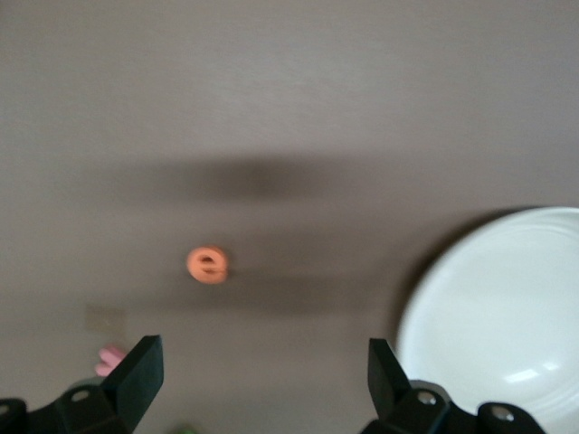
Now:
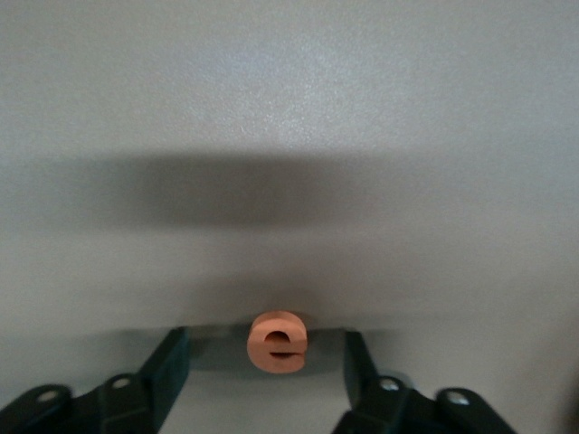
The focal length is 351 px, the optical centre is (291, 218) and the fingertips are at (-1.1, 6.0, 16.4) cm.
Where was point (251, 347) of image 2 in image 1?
[190, 267]
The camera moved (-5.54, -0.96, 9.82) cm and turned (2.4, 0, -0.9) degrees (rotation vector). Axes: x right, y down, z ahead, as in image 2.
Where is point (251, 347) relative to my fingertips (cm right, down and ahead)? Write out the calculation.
In image 1: (190, 267)
Lens distortion: small
Without the rotation = (190, 267) rotated by (-2.4, 0, 0.9) degrees = (188, 280)
Disparity in y = 280 - 347 = -67 px
Pixels from centre = 280 - 218 = 62 px
Depth = (focal length * move down - pixels from centre * move ahead) / disparity = (351 * (-0.96) - 62 * 9.82) / (-67) = (-336.96 - 608.84) / (-67) = -945.8 / (-67) = 14.1 cm
Right of the camera = (x - centre x) * depth / focal length = (251 - 291) * 14.1 / 351 = -1.6 cm
Down from the camera = (y - centre y) * depth / focal length = (347 - 218) * 14.1 / 351 = 5.2 cm
Offset = (right, down, depth) - fingertips = (-1.6, 5.2, 14.1) - (-1.1, 6.0, 16.4) = (-0.5, -0.8, -2.3) cm
Is that point where the fingertips would close? maybe
